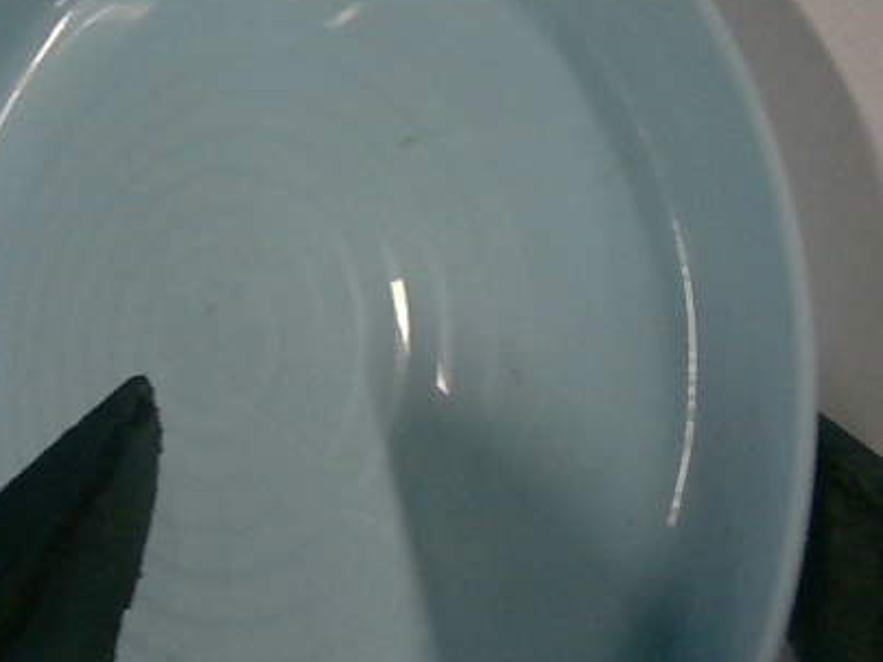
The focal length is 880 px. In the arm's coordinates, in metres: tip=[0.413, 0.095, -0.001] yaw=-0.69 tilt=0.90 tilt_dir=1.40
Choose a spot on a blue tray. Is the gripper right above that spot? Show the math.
Blue tray: at (296, 239)
Where the gripper would land: (513, 412)
Offset right in the picture: about -0.036 m
Offset up in the picture: about 0.026 m
Picture right, in the arm's axes = (cos(yaw), sin(yaw)) = (cos(-0.69), sin(-0.69)) = (0.771, -0.637)
Picture up, in the arm's axes = (-sin(yaw), cos(yaw)) = (0.637, 0.771)
Move = offset right * picture right + offset up * picture up = -0.036 * (0.771, -0.637) + 0.026 * (0.637, 0.771) = (-0.011, 0.043) m
Target = tip + move = (0.413, 0.095) + (-0.011, 0.043) = (0.402, 0.138) m
Length of the move = sqrt((-0.011)^2 + 0.043^2) = 0.044 m
Lined up (within 0.02 m)? 0.044 >= 0.02, so no
